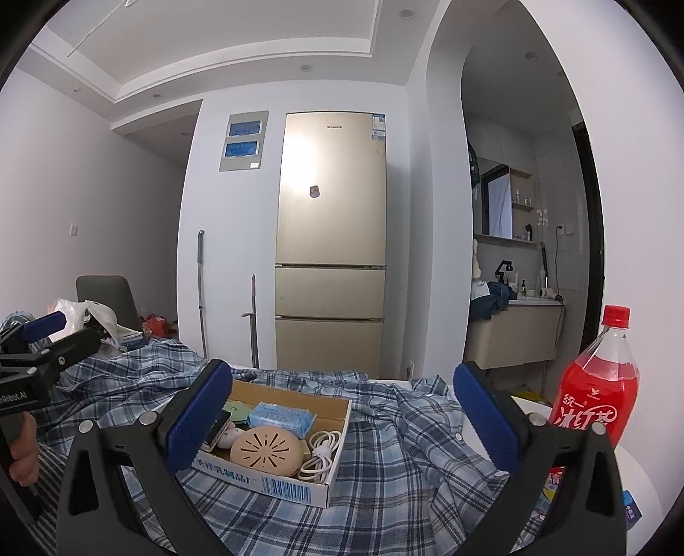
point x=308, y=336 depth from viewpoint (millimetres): 1242
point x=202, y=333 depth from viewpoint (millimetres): 1744
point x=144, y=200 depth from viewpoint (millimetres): 2469
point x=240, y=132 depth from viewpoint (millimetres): 1644
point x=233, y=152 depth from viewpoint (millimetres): 1658
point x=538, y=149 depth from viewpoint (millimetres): 1586
